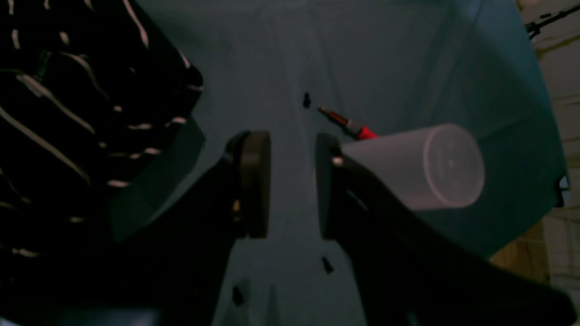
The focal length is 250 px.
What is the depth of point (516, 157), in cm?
48.2
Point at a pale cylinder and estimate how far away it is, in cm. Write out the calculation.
Pixel: (417, 167)
Opposite edges: (406, 131), (422, 210)
Apparent size = √((422 − 406)² + (210 − 131)²) = 81 px
Actual size ≈ 6.5 cm
Depth = focal length × actual size ÷ apparent size = 250 × 6.5 ÷ 81 = 20.1 cm
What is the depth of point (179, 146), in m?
0.230
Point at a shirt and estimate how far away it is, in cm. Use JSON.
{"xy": [68, 113], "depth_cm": 19.0}
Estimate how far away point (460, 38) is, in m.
0.468
